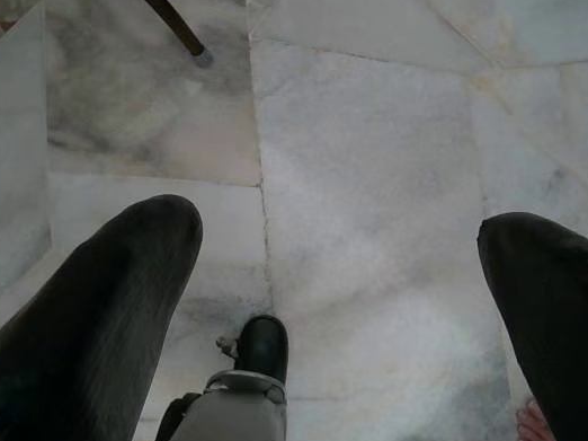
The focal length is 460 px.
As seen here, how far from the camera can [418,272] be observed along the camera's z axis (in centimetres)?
64.9

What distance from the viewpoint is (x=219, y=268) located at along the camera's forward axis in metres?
0.65

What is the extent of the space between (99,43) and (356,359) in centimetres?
59.7

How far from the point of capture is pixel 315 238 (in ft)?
2.15

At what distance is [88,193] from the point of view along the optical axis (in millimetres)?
667

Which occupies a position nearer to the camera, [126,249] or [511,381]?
[126,249]

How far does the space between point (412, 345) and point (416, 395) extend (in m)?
0.07

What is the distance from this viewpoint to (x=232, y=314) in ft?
2.13

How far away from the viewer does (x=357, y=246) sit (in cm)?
65.3

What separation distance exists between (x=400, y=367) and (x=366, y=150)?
0.31 m

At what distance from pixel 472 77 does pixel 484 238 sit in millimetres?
649

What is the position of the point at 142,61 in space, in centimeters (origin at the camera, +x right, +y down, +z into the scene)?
(-22.6, -23.7, 67.7)

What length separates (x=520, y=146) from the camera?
66.1cm

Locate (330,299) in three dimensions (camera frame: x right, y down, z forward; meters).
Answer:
(0.052, 0.111, 0.648)

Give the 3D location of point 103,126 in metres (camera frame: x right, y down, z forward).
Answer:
(-0.280, -0.137, 0.672)

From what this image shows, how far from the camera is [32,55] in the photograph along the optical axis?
0.68 metres

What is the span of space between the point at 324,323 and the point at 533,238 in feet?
1.90

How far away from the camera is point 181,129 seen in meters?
0.67

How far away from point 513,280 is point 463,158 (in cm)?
61.8
